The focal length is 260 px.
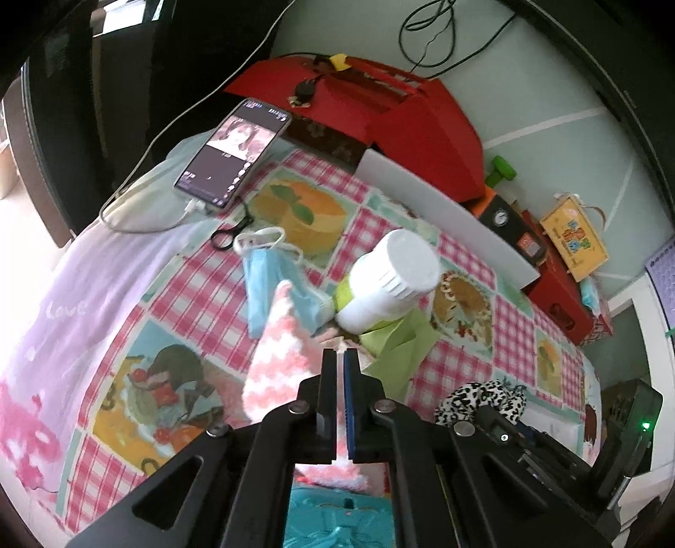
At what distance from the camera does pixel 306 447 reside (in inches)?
2.65

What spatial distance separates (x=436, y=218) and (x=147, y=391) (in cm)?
45.0

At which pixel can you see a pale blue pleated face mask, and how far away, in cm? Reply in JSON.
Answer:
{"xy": [264, 287], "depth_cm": 20.4}

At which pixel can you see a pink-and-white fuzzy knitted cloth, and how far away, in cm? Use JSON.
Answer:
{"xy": [281, 363], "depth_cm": 13.3}

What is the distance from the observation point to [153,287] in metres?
0.185

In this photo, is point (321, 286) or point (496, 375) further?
point (496, 375)

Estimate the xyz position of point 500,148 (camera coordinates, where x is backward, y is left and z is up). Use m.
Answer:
(-0.496, -0.426, 0.368)

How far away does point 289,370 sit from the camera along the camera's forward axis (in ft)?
0.427

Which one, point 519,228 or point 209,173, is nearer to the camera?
point 209,173

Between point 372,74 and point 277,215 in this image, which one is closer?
point 277,215

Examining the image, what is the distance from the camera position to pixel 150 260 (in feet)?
0.643

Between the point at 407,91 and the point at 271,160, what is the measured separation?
9.43 inches

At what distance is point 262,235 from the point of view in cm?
23.4

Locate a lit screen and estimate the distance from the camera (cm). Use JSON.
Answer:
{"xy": [234, 154], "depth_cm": 25.3}

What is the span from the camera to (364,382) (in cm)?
9.6

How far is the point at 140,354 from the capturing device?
157 mm

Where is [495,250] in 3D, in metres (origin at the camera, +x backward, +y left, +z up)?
(-0.400, -0.286, 0.072)

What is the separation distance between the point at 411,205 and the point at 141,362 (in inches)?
16.65

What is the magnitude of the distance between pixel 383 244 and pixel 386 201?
208 millimetres

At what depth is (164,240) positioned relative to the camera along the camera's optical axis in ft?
0.696
